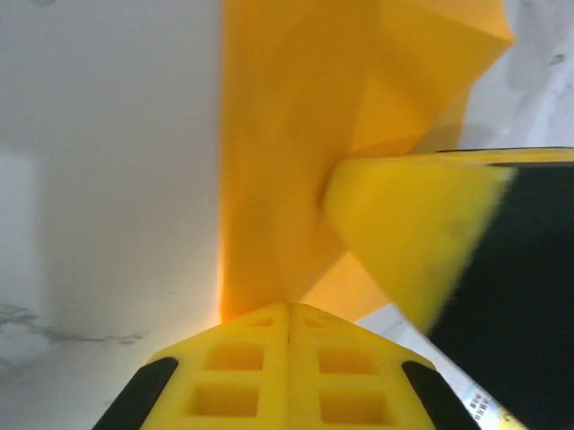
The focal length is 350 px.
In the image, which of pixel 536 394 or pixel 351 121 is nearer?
pixel 536 394

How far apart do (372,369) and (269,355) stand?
1.9 cm

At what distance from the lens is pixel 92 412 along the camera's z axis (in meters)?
0.069

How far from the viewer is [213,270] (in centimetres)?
7.7

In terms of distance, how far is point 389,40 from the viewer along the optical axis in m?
0.088

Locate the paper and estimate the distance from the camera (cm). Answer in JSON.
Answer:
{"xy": [270, 134], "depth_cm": 7.4}

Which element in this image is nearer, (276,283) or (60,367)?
(60,367)

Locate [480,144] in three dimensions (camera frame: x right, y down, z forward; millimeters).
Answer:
(78, -28, 140)

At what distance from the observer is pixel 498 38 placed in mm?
122

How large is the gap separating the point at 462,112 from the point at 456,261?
0.081 meters

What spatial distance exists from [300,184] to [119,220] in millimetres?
41

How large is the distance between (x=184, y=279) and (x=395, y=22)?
0.079 metres

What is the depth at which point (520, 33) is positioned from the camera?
5.17 inches

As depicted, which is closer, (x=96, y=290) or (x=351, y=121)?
(x=96, y=290)

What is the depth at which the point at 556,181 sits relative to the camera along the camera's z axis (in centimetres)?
5.6

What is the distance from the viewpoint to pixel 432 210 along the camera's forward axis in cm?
6.6

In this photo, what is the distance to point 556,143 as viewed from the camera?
20.4 centimetres

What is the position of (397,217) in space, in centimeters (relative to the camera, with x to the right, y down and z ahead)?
(2.3, 0.1, 7.2)
